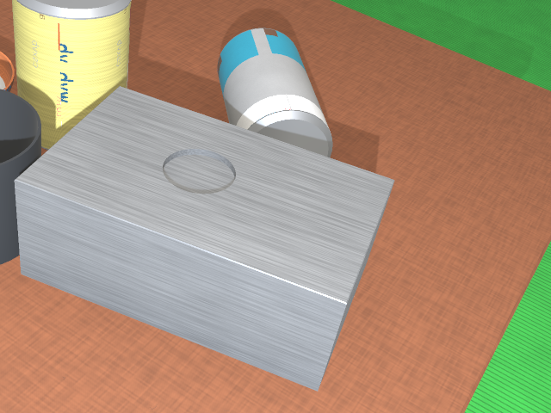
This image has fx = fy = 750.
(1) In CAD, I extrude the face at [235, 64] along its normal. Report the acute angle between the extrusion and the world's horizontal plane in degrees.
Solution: 37
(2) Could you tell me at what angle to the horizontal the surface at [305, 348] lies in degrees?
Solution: 90
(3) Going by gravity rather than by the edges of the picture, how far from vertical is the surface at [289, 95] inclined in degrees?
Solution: 89
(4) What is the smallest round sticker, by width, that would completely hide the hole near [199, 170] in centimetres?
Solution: 4.1
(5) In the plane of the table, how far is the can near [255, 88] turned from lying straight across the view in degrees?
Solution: 80
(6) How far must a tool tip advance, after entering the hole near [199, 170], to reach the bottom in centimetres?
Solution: 0.4
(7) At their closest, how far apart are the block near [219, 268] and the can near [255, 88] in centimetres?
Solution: 2.5
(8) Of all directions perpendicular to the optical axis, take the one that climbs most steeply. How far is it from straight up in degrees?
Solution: 39
